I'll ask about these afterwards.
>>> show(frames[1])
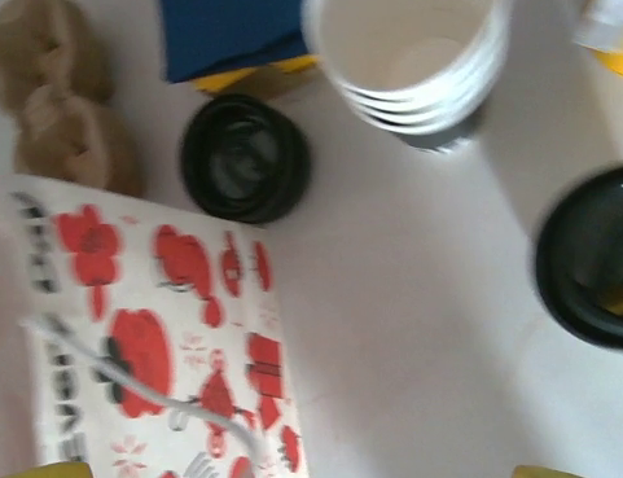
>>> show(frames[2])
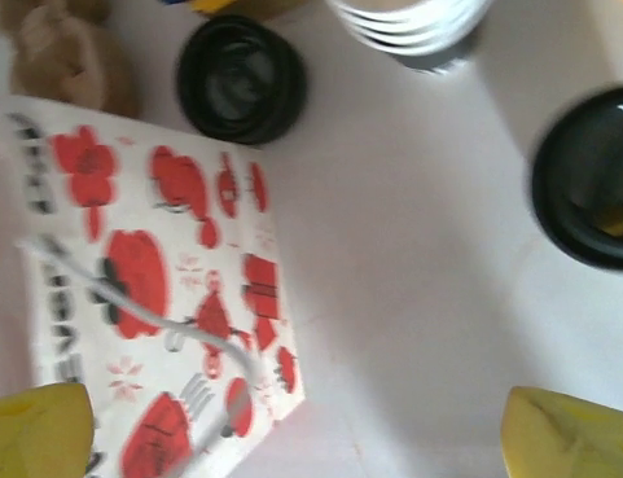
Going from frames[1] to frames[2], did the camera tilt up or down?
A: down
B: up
A

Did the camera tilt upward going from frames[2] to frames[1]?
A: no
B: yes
B

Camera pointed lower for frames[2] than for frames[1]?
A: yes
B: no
A

